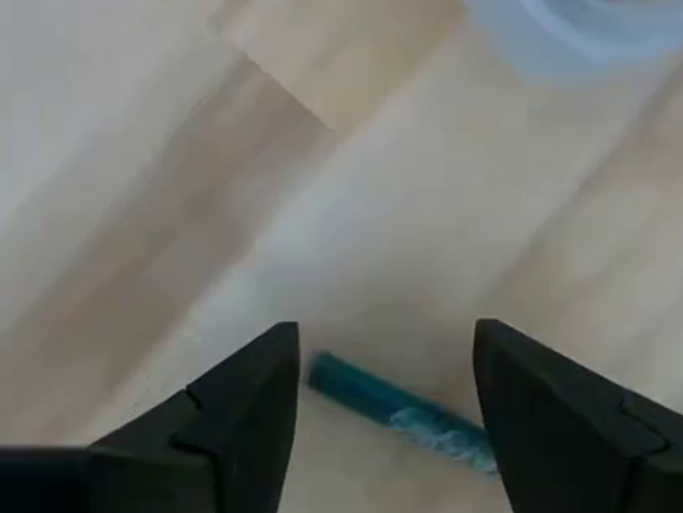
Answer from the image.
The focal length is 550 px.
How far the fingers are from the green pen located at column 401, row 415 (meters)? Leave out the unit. 0.016
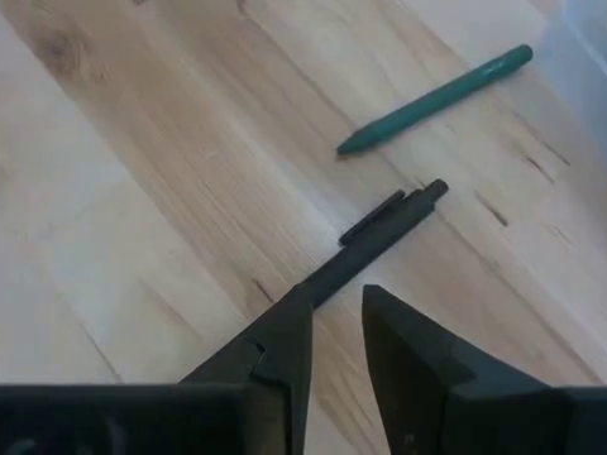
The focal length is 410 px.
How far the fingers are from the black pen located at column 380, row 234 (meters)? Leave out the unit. 0.042
